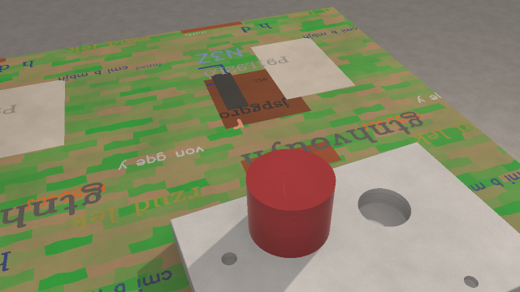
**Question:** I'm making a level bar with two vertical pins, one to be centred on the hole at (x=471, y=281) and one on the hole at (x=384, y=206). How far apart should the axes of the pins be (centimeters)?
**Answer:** 6.9 cm

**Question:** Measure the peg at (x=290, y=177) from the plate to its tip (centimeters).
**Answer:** 4.2 cm

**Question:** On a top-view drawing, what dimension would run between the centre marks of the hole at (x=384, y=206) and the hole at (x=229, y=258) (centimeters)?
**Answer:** 10.9 cm

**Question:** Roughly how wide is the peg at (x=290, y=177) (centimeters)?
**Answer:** 5.3 cm

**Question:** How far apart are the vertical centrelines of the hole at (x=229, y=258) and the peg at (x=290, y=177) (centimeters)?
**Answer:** 4.6 cm

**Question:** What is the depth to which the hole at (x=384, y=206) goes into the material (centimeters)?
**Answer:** 1.5 cm

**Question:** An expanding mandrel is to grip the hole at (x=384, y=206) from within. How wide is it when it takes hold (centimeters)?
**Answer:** 3.5 cm

